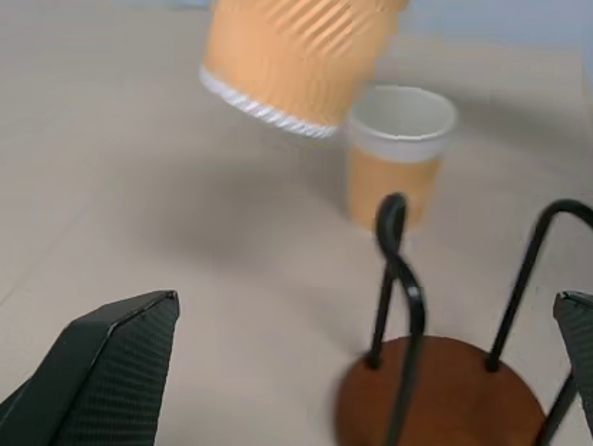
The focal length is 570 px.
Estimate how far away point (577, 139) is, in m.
0.475
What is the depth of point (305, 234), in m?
0.372
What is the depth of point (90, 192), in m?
0.403
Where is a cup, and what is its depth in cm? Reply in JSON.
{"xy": [407, 138], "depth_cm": 32.6}
